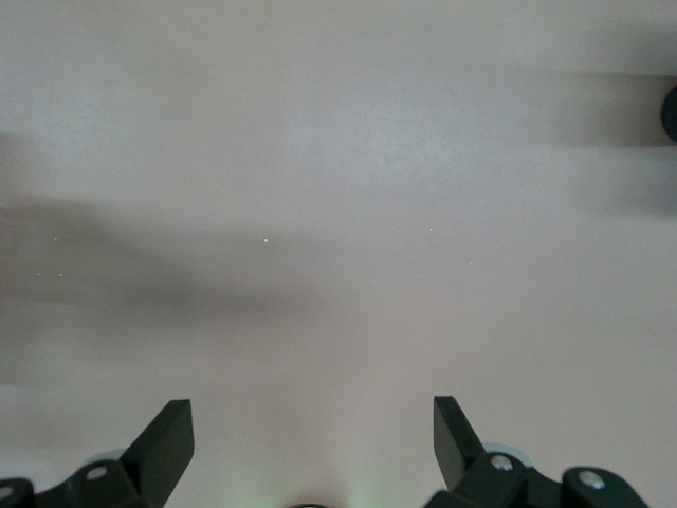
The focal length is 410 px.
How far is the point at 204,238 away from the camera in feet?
1.997

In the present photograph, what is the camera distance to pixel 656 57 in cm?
56.8

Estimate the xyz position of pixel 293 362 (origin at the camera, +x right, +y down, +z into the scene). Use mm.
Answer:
(-75, 169, 647)

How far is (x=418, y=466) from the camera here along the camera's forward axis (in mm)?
686

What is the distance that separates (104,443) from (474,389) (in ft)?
2.018

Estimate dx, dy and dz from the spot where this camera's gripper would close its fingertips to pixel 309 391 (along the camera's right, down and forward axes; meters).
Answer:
(-0.040, 0.158, 0.493)

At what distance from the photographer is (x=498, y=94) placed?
1.888ft

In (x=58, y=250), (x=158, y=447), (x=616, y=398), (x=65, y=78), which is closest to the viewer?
(x=158, y=447)

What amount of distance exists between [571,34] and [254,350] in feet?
2.131

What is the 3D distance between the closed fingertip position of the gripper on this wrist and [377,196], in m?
0.465

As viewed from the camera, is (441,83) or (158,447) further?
(441,83)

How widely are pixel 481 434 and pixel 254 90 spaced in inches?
25.39

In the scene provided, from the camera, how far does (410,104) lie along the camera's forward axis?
57.6 centimetres

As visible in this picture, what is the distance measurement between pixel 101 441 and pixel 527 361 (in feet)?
2.327

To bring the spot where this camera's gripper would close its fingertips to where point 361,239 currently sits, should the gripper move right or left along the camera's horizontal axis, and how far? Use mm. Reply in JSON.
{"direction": "right", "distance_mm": 41}

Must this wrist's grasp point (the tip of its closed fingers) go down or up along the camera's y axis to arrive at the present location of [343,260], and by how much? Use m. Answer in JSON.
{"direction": "up", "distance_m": 0.052}

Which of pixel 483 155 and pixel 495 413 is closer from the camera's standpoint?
pixel 483 155

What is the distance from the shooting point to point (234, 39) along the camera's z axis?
558 millimetres

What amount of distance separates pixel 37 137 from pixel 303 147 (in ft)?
1.242

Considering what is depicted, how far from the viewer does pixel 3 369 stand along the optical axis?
2.111 feet

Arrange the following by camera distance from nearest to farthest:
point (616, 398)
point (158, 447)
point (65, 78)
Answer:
1. point (158, 447)
2. point (65, 78)
3. point (616, 398)

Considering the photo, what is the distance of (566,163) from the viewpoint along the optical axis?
59.4 cm

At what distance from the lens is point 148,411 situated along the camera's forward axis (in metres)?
0.660

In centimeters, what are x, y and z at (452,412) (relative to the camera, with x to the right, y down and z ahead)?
(3.6, 5.1, 13.3)

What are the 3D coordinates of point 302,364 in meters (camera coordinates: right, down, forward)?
(-0.062, 0.172, 0.648)

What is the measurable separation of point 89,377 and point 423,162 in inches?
24.38

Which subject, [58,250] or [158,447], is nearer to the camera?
[158,447]
